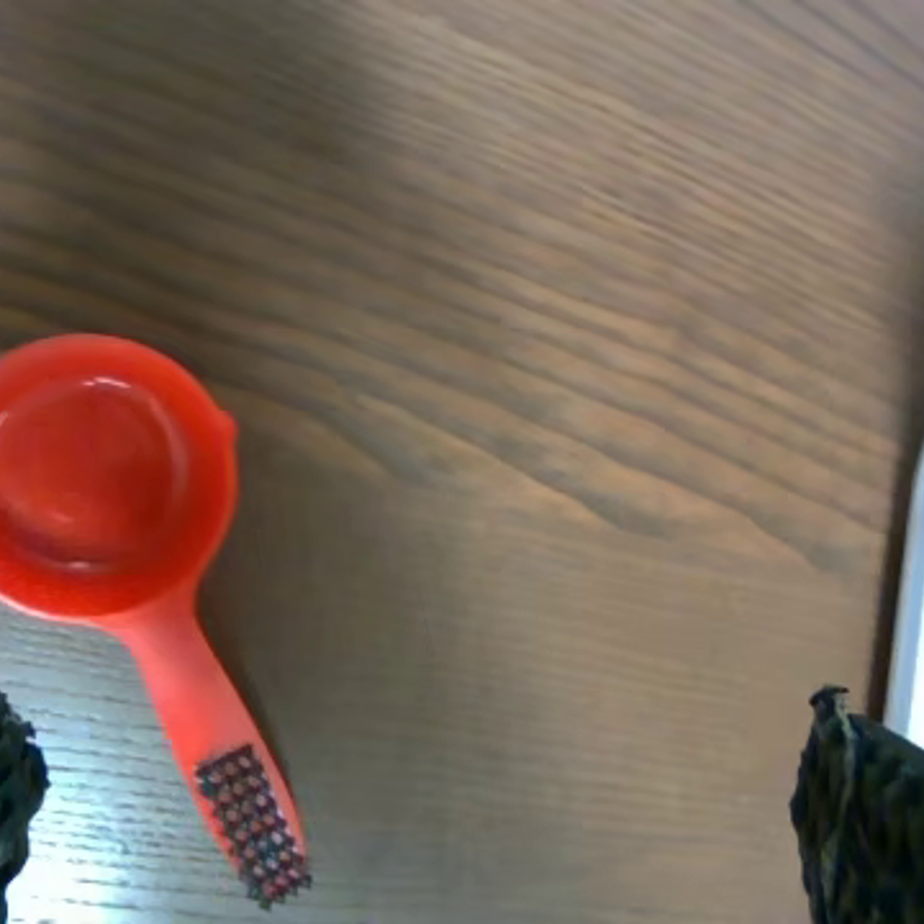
Operator: Relative to the scoop seen at (85, 458), is steering to the right a move toward or away from it?
Robot: away from
Operator: To retreat from the scoop seen at (85, 458), should a gripper at the image's centre head left or right in the picture?
Robot: right
